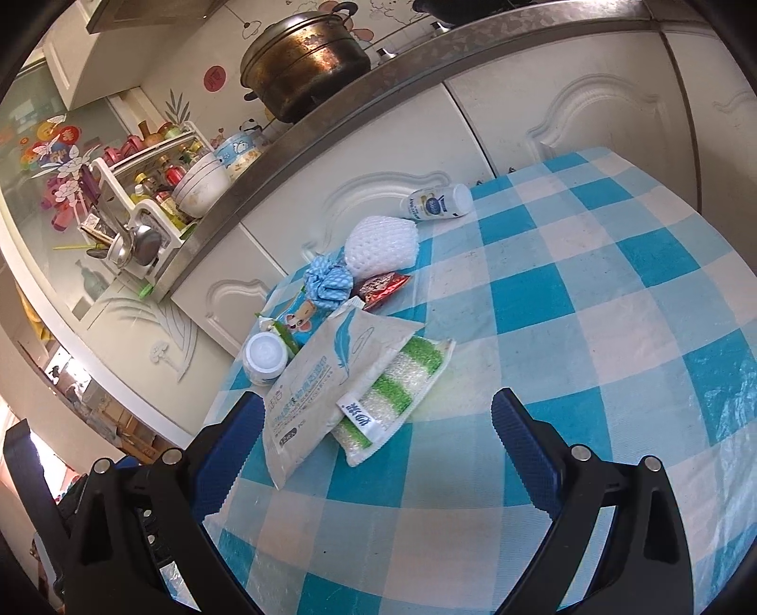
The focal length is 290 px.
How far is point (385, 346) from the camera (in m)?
0.174
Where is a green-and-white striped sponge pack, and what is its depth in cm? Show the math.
Location: (374, 417)
Opposite edges: (338, 441), (454, 342)
Size in the image = sqrt((454 - 338)^2 + (441 - 342)^2) = 153 px
True size: about 9.3 cm
Depth = focal length * true size / size in the image = 290 * 9.3 / 153 = 17.6 cm
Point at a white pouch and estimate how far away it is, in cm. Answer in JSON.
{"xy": [353, 347], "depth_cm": 19.0}
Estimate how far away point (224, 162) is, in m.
0.541
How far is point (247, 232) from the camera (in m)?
0.487
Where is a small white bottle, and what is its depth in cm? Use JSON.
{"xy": [440, 201], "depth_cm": 31.0}
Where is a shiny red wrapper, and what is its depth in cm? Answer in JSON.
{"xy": [382, 285], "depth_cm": 27.5}
